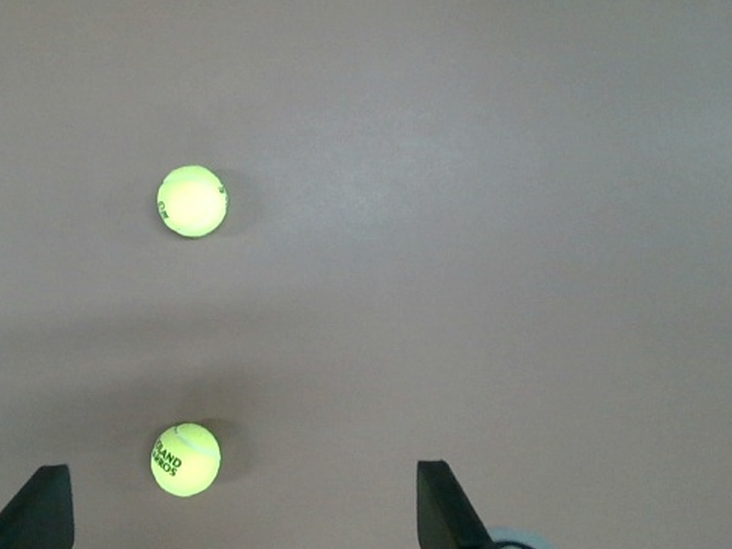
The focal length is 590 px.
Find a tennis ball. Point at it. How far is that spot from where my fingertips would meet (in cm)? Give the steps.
Where the fingertips would meet: at (244, 472), depth ≈ 16.4 cm
Tennis ball: at (186, 449), depth ≈ 55.2 cm
Forward = object depth - fingertip depth = 55.2 - 16.4 = 38.8 cm
Right of the fingertips ≈ -8.0 cm
Down from the fingertips ≈ 12.0 cm
Distance = √(forward² + right² + down²) = √(38.8² + (-8.0)² + 12.0²) = 41.4 cm
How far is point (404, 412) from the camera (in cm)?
61.0
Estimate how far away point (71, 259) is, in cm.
59.8
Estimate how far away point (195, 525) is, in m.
0.613
